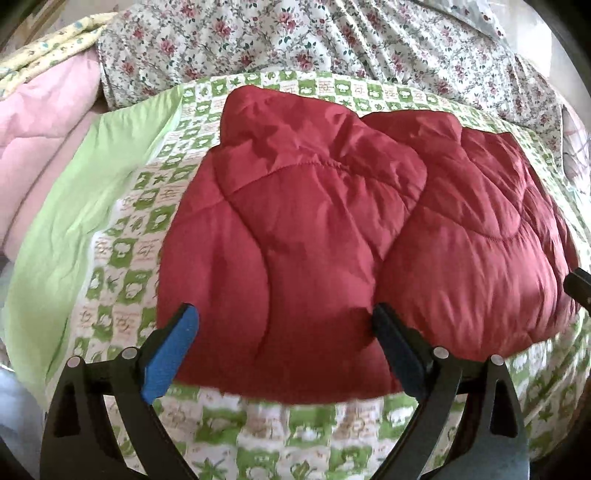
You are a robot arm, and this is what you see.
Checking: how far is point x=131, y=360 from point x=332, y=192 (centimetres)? 14.4
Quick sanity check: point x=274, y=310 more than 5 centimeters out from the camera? Yes.
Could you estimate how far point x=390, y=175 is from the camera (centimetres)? 15.4
